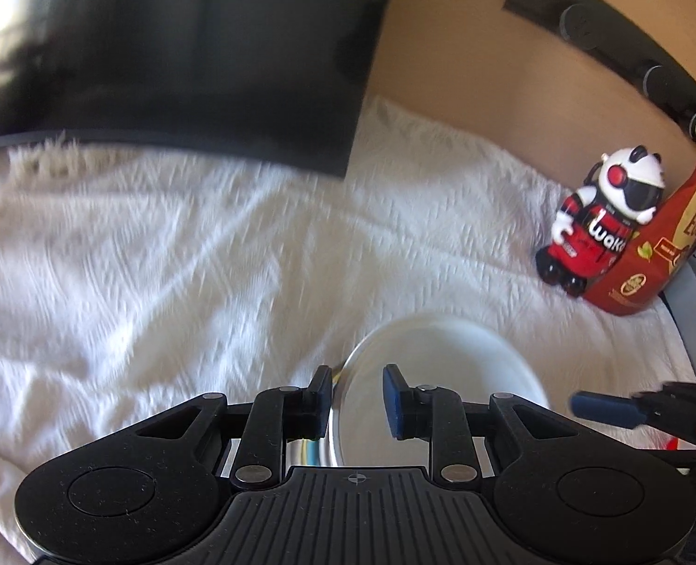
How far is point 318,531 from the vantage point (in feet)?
0.150

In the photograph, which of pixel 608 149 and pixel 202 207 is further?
pixel 608 149

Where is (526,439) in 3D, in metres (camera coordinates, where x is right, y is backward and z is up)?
(0.040, -0.065, -0.035)

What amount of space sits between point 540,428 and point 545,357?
34.8cm

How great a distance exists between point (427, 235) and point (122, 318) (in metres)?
0.334

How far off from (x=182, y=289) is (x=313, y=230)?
0.141m

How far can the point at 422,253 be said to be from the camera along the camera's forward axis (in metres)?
0.394

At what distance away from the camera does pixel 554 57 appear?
316 millimetres

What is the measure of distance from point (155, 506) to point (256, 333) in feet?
0.801

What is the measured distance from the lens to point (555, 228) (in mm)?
375

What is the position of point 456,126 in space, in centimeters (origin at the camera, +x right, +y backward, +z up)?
(14.5, -42.6, 21.2)

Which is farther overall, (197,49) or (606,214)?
(606,214)

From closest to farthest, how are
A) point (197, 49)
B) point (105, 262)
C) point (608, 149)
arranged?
point (197, 49) → point (105, 262) → point (608, 149)

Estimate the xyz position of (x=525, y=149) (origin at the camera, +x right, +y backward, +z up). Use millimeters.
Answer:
(252, -428, 192)

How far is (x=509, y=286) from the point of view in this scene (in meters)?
0.412

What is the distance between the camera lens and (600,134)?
1.233 ft

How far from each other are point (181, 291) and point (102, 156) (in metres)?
0.227

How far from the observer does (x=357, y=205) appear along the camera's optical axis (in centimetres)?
38.2

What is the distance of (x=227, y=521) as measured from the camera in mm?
46

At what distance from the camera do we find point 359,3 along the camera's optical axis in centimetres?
22.1

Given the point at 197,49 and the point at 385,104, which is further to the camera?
the point at 385,104

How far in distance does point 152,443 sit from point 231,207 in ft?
0.956

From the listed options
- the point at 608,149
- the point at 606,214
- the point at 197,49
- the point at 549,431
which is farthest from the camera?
the point at 608,149
